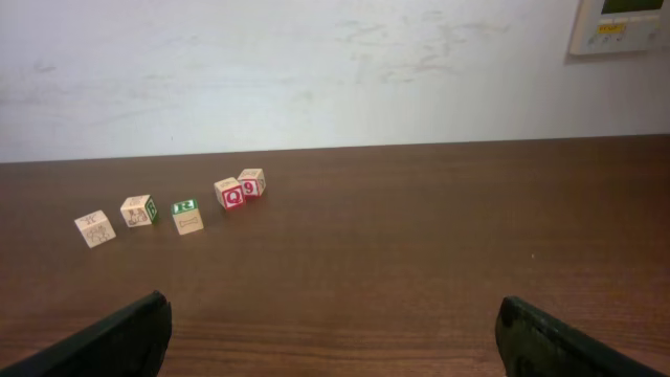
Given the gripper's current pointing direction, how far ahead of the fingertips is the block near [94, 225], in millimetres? Looks like 277 millimetres.
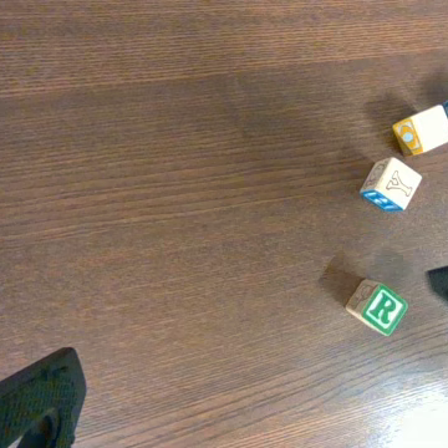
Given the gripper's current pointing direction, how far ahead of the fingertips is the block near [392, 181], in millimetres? Looks like 222 millimetres.
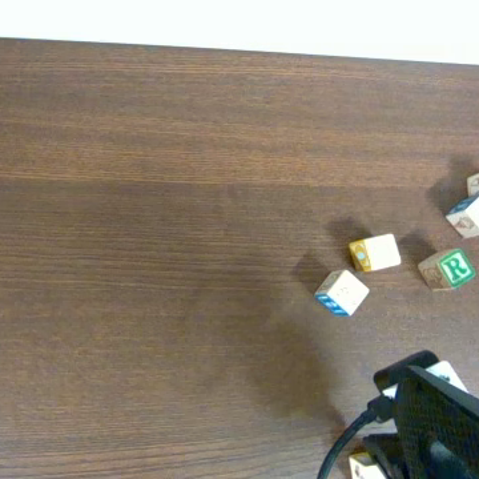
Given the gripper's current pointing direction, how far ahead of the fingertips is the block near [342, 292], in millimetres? Looks like 262 millimetres.
